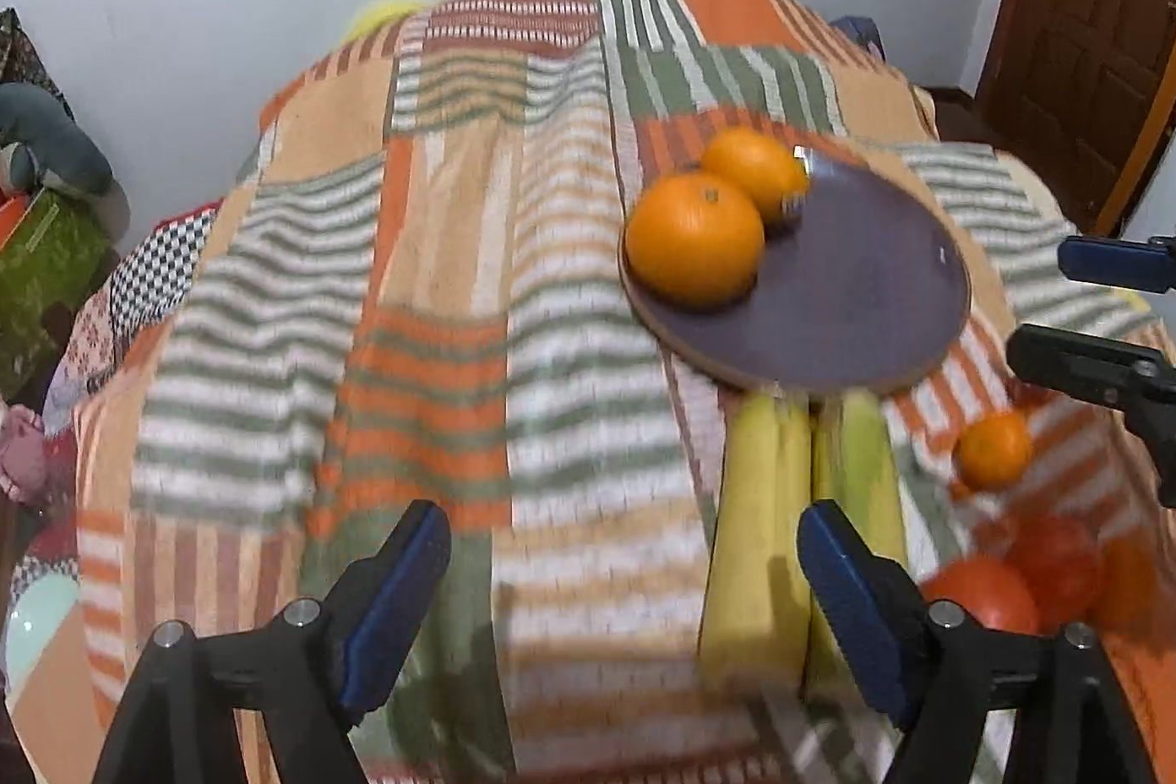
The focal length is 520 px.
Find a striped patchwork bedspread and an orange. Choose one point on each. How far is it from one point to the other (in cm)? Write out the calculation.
Striped patchwork bedspread: pixel (401, 317), depth: about 24.5 cm
Orange: pixel (692, 233), depth: about 22.2 cm
Difference in the image plane: about 14.7 cm
Depth difference = 24.5 - 22.2 = 2.3 cm
Straight-line distance = sqrt(difference in the image plane^2 + depth difference^2) = sqrt(14.7^2 + 2.3^2) = 14.9 cm
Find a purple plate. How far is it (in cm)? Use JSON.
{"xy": [861, 297], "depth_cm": 25.3}
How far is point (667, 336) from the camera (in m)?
0.233
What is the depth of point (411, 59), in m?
0.371
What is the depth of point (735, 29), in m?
0.445
